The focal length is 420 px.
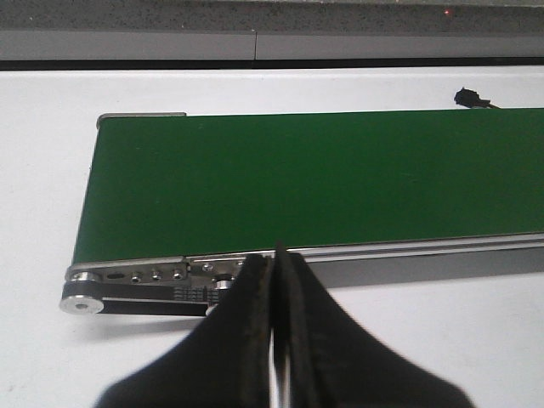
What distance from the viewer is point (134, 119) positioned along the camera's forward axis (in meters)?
0.381

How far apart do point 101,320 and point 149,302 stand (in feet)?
0.225

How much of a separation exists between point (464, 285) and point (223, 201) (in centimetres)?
23.0

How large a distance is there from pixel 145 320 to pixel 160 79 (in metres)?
0.314

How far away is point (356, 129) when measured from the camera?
1.305ft

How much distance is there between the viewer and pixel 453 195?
1.162ft

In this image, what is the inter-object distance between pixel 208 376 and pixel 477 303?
1.199 ft

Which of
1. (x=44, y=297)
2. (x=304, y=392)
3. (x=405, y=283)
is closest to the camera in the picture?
(x=304, y=392)

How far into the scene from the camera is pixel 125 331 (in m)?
0.328

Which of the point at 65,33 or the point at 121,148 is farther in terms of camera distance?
the point at 65,33

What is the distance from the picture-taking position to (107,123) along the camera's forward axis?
1.232 ft

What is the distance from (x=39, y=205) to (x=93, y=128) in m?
0.109

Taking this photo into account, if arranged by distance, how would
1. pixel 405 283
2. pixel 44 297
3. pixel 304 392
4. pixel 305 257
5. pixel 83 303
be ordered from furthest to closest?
1. pixel 405 283
2. pixel 44 297
3. pixel 305 257
4. pixel 83 303
5. pixel 304 392

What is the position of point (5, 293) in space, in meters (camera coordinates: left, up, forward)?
(0.216, -0.088, 0.340)

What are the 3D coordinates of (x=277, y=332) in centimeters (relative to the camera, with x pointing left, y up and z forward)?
(-0.1, -3.9, 11.1)

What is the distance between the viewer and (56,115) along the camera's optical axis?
0.473 metres

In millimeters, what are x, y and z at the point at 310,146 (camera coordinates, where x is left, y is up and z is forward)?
(-35, 35, 379)

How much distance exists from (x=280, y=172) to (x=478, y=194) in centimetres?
16.9

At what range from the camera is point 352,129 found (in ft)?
1.304

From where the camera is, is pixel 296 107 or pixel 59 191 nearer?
pixel 59 191

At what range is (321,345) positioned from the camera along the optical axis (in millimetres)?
72

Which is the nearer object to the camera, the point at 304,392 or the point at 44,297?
the point at 304,392

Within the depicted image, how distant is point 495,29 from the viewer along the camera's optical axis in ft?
1.827
